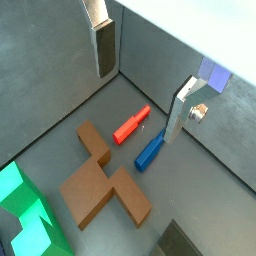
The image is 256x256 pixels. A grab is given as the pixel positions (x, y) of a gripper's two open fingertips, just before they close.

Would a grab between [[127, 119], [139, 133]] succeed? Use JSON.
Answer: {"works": true}

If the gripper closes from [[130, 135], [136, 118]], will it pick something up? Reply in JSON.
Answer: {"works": false, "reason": "too_narrow"}

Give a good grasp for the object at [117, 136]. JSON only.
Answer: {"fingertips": [[124, 120], [138, 136]]}

